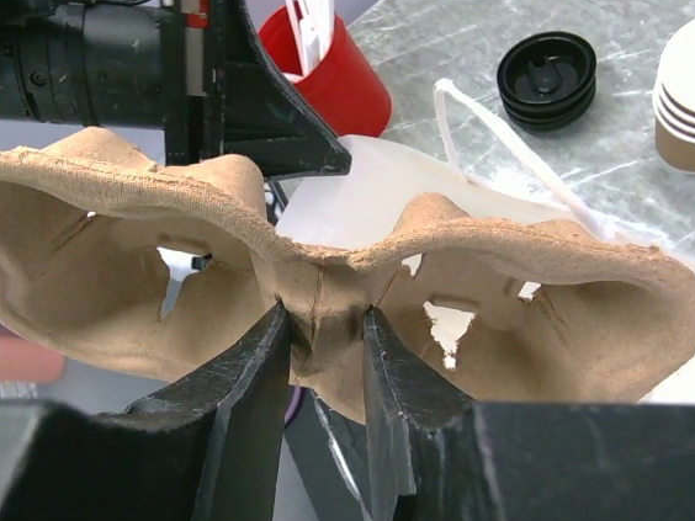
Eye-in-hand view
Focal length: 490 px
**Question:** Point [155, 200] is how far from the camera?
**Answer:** Point [155, 200] sits about 11.0 cm away.

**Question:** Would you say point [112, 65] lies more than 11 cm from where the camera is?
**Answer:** Yes

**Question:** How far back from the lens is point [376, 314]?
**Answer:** 13.5 cm or so.

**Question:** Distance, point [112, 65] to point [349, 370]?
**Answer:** I get 16.2 cm.

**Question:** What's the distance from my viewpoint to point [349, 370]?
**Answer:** Around 16.6 cm.

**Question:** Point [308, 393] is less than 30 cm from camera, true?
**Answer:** No

